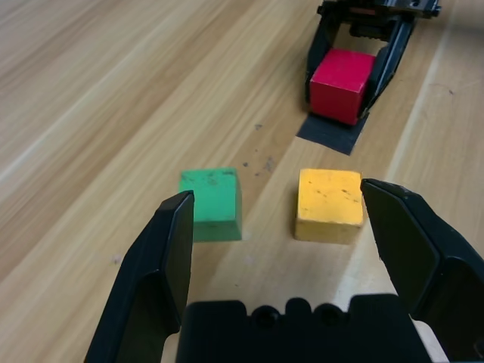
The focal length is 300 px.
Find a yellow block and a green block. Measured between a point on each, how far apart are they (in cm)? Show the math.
Yellow block: at (330, 207), depth ≈ 19.3 cm
Green block: at (215, 187), depth ≈ 20.0 cm
Offset in the image plane ≈ 7.5 cm
Depth offset = 20.0 - 19.3 = 0.7 cm
Total distance = √(offset in the image plane² + depth offset²) = √(7.5² + 0.7²) = 7.5 cm
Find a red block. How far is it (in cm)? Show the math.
Position in the image: (340, 79)
Edge pixels: (329, 116), (348, 50)
Apparent size = √((348 - 329)² + (116 - 50)²) = 69 px
Actual size ≈ 5.6 cm
Distance from the camera = focal length · actual size / apparent size = 300 · 5.6 / 69 = 24.3 cm
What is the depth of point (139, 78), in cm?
31.7
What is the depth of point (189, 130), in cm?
27.9
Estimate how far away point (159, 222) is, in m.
0.09
